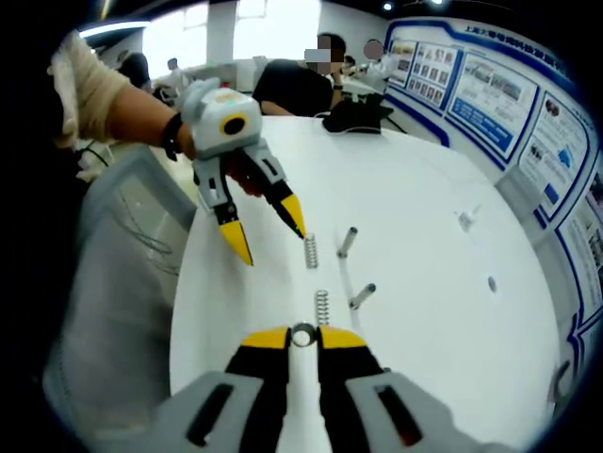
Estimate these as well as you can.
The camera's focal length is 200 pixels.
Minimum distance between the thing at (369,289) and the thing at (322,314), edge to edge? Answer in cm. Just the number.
2.7

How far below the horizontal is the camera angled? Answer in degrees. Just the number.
50

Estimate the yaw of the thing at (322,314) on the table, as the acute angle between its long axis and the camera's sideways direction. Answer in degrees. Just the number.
90

